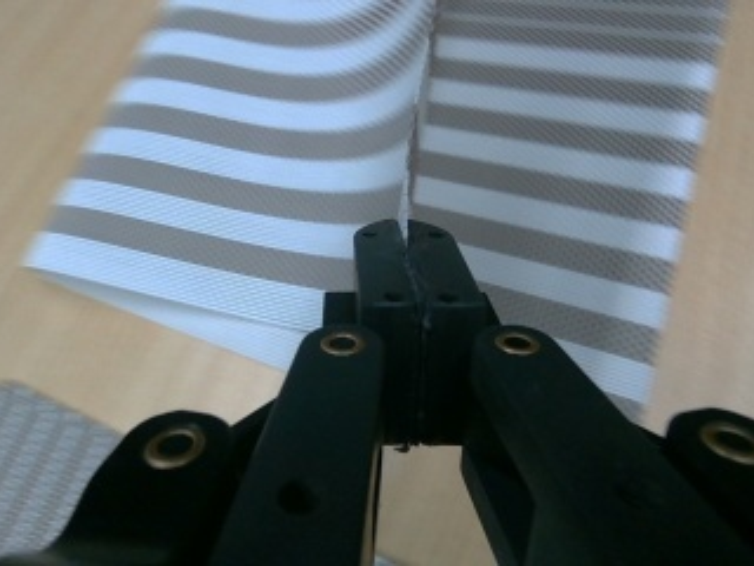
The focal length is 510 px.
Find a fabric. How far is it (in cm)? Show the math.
Position in the image: (493, 119)
Opposite edges: (92, 137), (685, 205)
Apparent size = √((685 - 92)² + (205 - 137)²) = 597 px
Physical size ≈ 23.7 cm
Depth = focal length × physical size / apparent size = 510 × 23.7 / 597 = 20.2 cm
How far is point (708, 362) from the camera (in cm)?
14.2
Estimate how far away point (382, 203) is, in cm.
18.4
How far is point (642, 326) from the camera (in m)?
0.149
